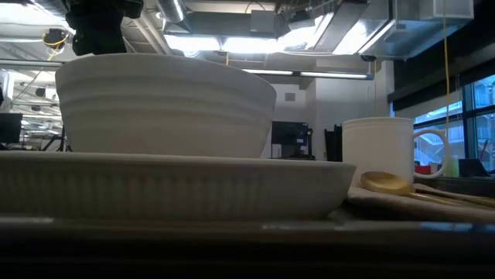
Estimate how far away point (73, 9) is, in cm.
34.6
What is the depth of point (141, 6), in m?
0.408
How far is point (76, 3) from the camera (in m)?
0.339
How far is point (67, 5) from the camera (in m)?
0.345
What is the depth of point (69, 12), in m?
0.352
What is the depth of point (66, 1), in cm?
34.0
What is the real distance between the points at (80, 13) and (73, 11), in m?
0.020
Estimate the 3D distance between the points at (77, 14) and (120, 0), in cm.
6.3
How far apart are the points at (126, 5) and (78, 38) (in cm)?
9.5
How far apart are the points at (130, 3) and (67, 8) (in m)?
0.086
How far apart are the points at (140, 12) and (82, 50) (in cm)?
12.2
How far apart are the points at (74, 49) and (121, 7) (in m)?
0.105
